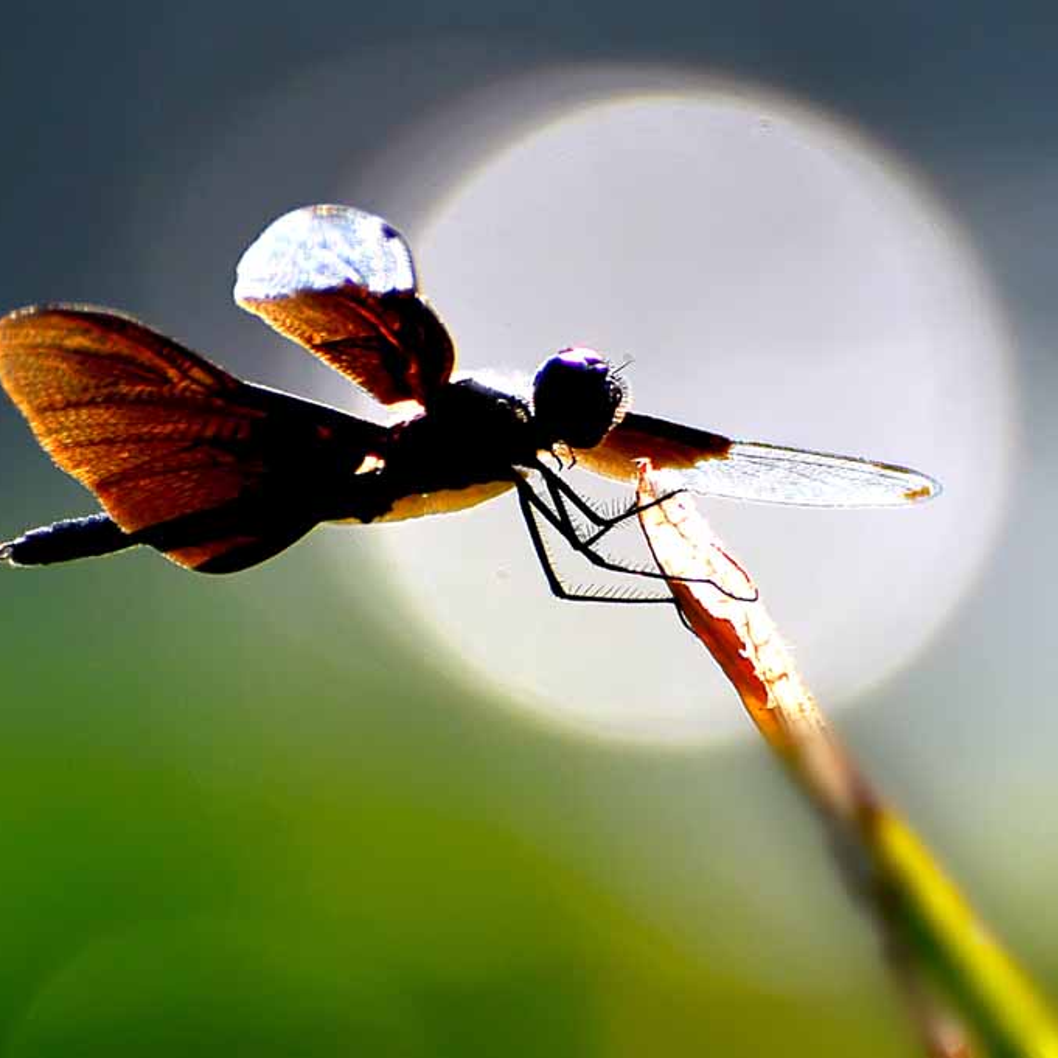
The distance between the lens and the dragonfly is 12.2 cm.
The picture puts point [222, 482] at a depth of 11.7 cm.
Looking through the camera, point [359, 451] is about 12.3 cm away.
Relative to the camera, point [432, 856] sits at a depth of 11.0 cm.
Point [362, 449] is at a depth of 12.3 cm.
